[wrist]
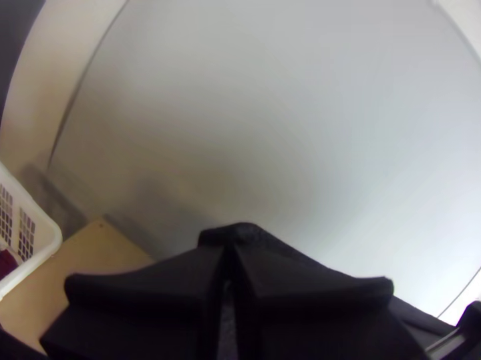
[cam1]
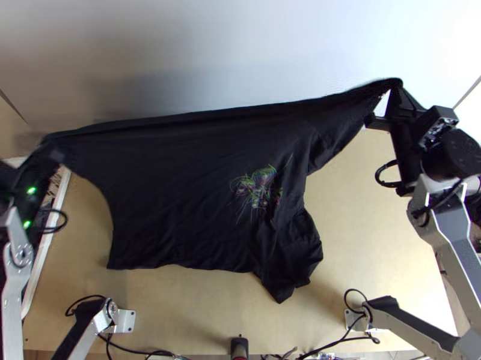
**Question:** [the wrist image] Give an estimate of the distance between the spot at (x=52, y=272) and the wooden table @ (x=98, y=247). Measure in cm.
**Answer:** around 15 centimeters

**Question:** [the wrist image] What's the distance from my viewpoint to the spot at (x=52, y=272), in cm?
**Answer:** around 32 centimeters

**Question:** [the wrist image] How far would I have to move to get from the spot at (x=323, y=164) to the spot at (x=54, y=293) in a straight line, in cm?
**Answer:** around 68 centimeters

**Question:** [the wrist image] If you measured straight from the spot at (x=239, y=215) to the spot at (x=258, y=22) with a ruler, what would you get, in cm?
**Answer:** around 52 centimeters

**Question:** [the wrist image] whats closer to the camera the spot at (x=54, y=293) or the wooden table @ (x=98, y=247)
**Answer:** the spot at (x=54, y=293)

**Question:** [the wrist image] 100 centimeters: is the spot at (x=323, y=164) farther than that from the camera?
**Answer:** no

